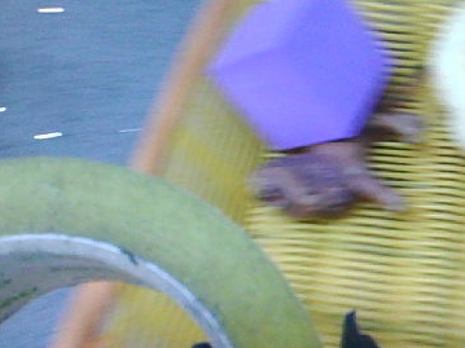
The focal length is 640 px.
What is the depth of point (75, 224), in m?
0.110
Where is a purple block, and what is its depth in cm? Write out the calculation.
Pixel: (303, 64)
Edge pixels: (257, 7), (352, 136)
Span in the image = √((352 - 257)² + (136 - 7)²) = 160 px
True span ≈ 8.7 cm
Depth = focal length · true span / span in the image = 640 · 8.7 / 160 = 34.8 cm
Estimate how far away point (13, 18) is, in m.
0.469
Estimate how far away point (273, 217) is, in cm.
35.8
